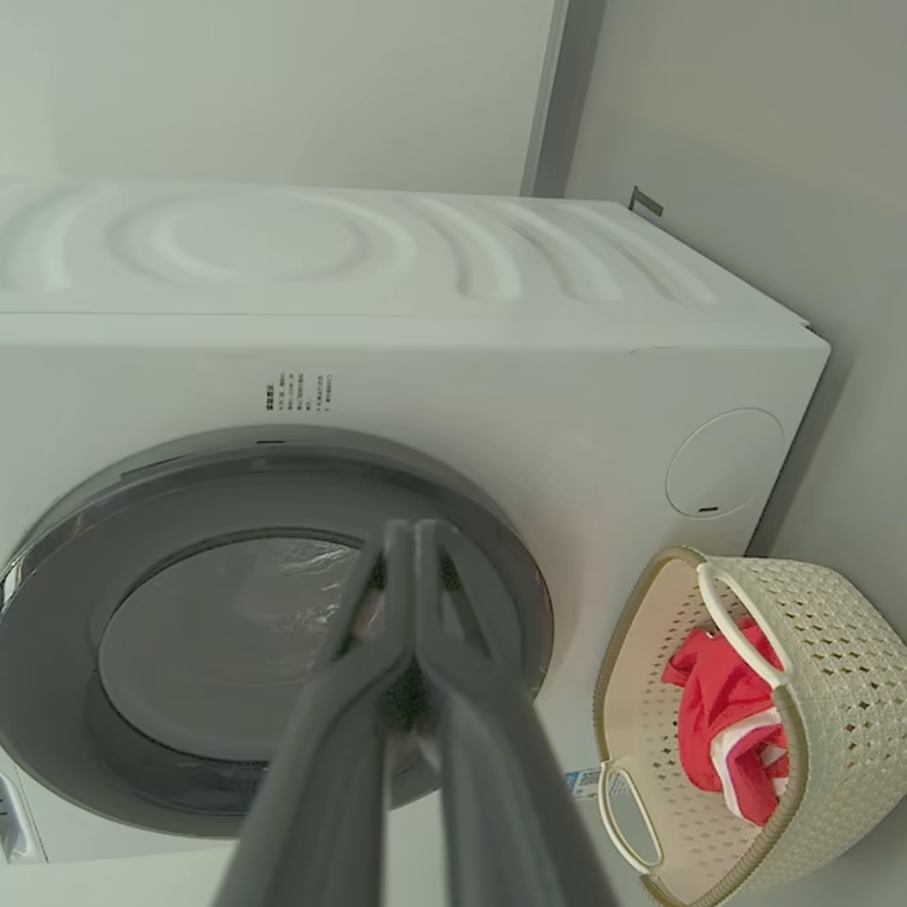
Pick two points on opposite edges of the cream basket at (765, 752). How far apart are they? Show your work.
True span ≈ 22.4 cm
Opposite edges: (643, 575), (836, 855)
Span in pixels = √((836 − 643)² + (855 − 575)²) = 340 px
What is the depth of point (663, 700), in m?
0.669
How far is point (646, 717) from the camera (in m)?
0.678
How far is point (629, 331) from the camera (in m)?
0.505
